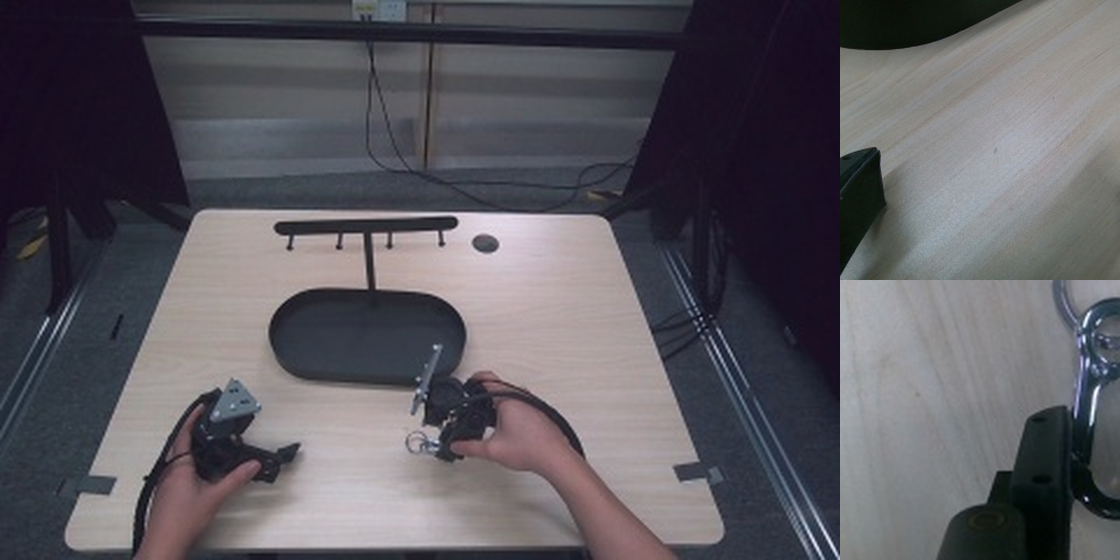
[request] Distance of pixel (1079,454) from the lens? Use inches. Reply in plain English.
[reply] Around 3.5 in.
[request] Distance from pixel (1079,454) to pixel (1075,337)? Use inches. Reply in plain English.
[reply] Roughly 1.2 in.
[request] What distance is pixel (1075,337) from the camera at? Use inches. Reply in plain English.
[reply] Pixel (1075,337) sits about 4.2 in away.
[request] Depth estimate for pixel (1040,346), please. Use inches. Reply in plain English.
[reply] About 4.3 in.
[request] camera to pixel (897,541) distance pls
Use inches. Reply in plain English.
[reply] Somewhere near 5.0 in.
